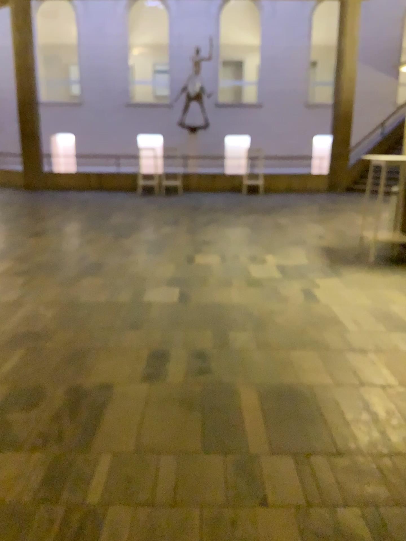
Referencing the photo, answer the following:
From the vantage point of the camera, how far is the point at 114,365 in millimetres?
2852

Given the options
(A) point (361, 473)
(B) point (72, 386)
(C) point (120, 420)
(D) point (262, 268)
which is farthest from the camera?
(D) point (262, 268)

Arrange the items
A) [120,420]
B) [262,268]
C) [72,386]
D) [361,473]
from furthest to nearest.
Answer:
1. [262,268]
2. [72,386]
3. [120,420]
4. [361,473]

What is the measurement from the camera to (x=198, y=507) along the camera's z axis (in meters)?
1.75

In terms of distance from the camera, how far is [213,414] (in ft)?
7.72

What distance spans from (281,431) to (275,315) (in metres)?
1.55

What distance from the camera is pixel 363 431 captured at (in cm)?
222

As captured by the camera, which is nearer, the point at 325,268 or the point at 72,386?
the point at 72,386

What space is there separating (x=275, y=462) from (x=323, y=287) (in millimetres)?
2602

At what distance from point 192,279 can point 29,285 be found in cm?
156

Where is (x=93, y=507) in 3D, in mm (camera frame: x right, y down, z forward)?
(-415, 923, 1748)

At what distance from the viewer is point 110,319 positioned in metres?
3.58

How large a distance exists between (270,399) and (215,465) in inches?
24.1

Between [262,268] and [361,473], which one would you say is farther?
[262,268]

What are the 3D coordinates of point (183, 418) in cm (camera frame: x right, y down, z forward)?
(-9, 77, 231)

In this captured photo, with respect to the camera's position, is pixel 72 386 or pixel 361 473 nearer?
pixel 361 473

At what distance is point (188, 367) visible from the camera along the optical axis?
9.31 ft

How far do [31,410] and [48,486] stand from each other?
1.97ft

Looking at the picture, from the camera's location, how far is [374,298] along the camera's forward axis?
162 inches

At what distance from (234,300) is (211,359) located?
1.14 metres

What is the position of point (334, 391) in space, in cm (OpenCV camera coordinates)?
(74, 71, 258)

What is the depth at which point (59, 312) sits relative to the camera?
3.70 metres

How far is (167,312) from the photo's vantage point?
3738mm
